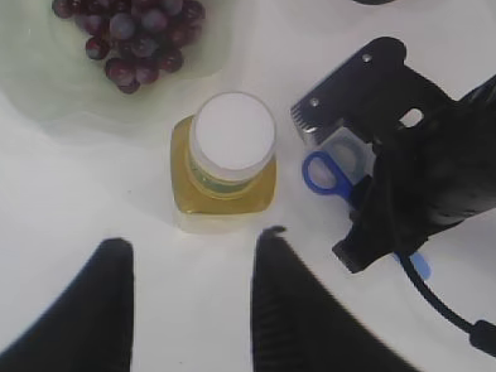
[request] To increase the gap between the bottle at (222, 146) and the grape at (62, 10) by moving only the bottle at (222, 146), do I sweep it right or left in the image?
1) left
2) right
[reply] 2) right
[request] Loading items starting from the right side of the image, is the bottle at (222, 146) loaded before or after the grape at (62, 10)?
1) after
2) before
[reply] 2) before
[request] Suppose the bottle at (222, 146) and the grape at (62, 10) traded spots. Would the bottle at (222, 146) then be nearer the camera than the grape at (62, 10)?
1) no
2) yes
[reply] 1) no
